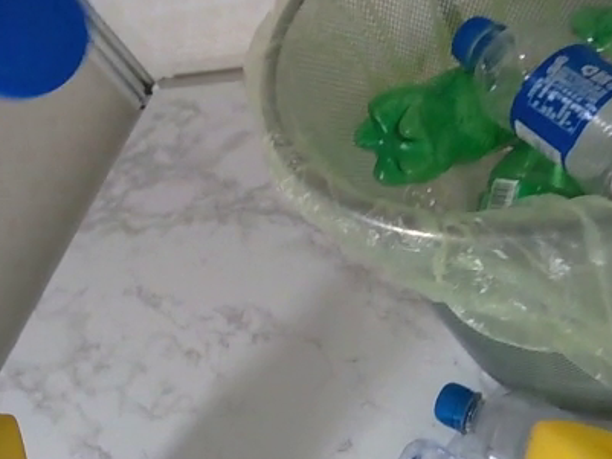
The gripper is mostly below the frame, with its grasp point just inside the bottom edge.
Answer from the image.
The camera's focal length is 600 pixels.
[request] Is 0.45 m more than the distance from the fingertips to the blue label @ x=585, y=92?
A: No B: Yes
[reply] B
